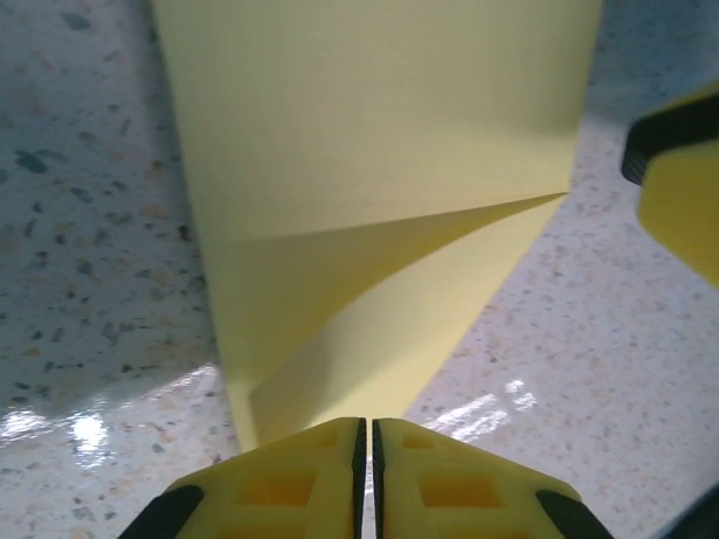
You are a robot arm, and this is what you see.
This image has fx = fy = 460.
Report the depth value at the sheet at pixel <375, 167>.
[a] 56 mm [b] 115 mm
[b]
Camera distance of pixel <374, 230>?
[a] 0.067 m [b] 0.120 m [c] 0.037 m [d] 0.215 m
[b]
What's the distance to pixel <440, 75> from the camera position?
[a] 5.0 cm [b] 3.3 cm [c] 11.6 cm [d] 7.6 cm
[c]
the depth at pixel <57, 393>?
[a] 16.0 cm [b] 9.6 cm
[b]
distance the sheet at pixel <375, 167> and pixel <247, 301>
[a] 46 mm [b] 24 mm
[a]
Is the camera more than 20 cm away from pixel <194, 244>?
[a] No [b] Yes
[a]
